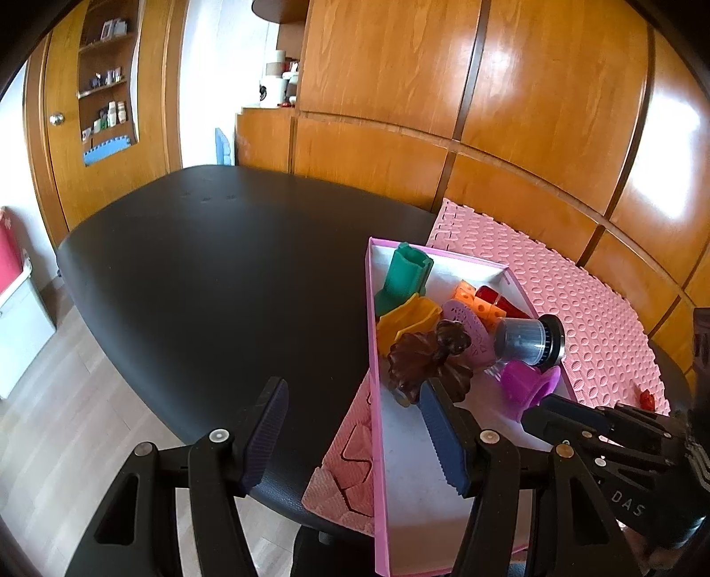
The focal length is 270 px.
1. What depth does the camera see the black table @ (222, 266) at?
0.323 m
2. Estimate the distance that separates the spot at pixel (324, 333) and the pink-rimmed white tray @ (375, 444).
0.134 m
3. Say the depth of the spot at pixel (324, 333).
0.262 m
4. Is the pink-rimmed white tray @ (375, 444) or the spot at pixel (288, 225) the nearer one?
the pink-rimmed white tray @ (375, 444)
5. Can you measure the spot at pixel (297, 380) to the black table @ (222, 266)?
0.196 m
